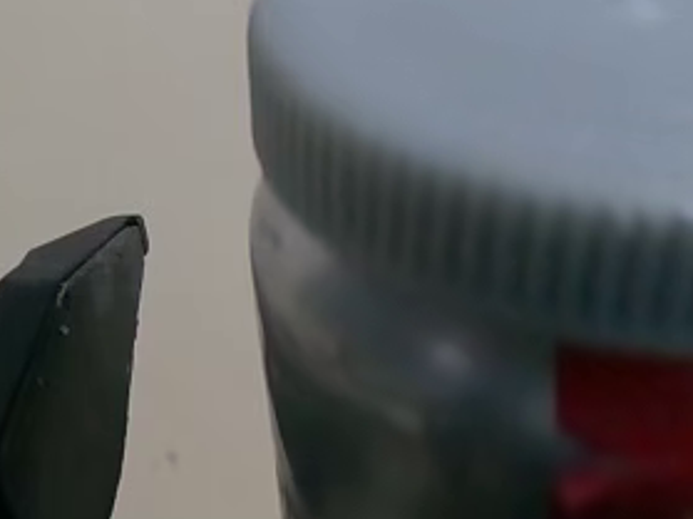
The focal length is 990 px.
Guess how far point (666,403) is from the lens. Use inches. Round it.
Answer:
3 in.
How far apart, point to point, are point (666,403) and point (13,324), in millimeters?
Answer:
62 mm.
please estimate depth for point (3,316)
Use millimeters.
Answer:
97 mm.
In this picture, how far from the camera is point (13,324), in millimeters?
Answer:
96 mm.
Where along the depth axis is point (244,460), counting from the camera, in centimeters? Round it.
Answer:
18 cm.
